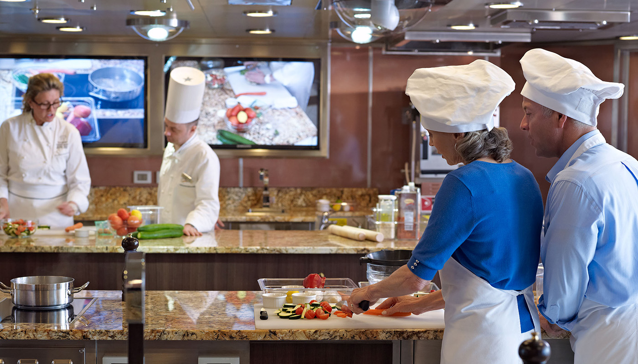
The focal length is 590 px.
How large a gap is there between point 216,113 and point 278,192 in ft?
3.15

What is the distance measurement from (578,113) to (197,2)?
3.09 meters

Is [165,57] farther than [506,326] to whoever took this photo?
Yes

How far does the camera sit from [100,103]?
214 inches

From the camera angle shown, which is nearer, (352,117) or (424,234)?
(424,234)

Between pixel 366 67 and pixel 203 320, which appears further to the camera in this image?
pixel 366 67

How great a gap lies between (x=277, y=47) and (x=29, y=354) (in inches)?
165

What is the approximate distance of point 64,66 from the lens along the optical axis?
213 inches

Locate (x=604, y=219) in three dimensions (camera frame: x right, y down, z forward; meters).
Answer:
(0.77, 0.10, 1.58)

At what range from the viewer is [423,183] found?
17.2 ft

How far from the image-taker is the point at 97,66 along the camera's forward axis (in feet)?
17.8

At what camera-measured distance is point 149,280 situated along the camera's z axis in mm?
3258

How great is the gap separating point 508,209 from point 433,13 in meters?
2.98

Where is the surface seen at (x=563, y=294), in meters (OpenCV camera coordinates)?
(0.68, 0.31, 1.62)

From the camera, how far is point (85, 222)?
5.05 m

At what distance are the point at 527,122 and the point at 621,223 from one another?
0.39m

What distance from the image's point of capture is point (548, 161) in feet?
18.7

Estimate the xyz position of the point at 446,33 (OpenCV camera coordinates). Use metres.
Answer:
(0.99, -1.16, 4.55)

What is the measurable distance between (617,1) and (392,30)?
1710 millimetres

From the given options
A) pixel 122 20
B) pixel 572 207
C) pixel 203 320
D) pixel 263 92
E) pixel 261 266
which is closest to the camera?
pixel 572 207

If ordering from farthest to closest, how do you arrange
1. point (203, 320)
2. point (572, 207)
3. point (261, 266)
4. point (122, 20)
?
point (122, 20), point (261, 266), point (203, 320), point (572, 207)

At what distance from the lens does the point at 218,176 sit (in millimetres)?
3785

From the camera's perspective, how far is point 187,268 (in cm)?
324
